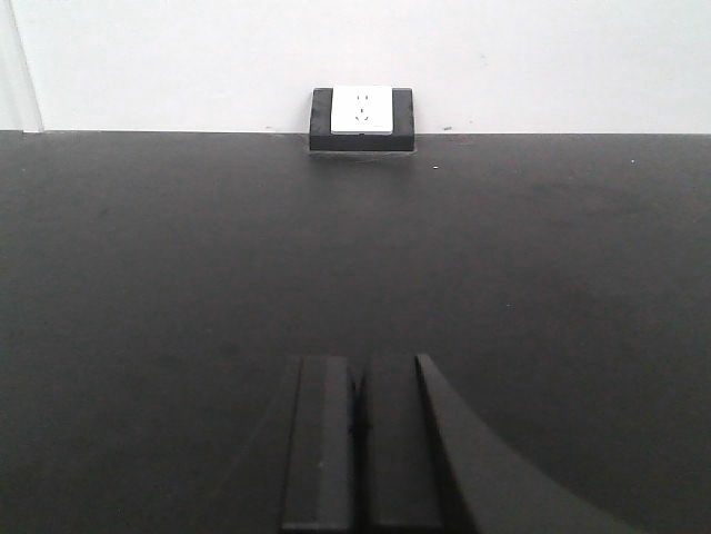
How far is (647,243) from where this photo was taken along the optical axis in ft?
1.70

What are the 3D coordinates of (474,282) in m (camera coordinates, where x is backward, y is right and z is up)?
(-0.461, 0.101, -0.027)

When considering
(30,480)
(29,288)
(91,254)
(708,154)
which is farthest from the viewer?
(708,154)

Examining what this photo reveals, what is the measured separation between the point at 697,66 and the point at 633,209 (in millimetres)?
352

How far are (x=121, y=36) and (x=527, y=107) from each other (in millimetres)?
600

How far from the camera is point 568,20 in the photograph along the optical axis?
765 mm

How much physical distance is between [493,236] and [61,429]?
15.37 inches

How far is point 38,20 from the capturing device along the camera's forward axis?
78.7 cm

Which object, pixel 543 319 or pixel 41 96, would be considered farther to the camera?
pixel 41 96

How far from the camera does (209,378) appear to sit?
361mm

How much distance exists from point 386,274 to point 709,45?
634mm

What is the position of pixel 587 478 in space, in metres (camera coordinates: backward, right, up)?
(-0.293, 0.123, -0.121)

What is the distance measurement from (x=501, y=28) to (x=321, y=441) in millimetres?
794

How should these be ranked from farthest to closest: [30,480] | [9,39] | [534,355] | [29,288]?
[9,39] → [29,288] → [534,355] → [30,480]

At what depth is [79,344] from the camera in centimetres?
39.3

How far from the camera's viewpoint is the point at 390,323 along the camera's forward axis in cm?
41.1

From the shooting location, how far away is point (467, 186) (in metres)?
0.65

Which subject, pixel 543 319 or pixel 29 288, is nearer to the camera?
pixel 543 319

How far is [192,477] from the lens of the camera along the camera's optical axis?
0.968 feet

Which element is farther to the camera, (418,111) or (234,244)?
(418,111)

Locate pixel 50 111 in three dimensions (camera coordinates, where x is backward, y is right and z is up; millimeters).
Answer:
(-851, -468, 212)

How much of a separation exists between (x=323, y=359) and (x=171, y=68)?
0.81 metres

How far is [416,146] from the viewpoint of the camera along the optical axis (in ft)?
2.59
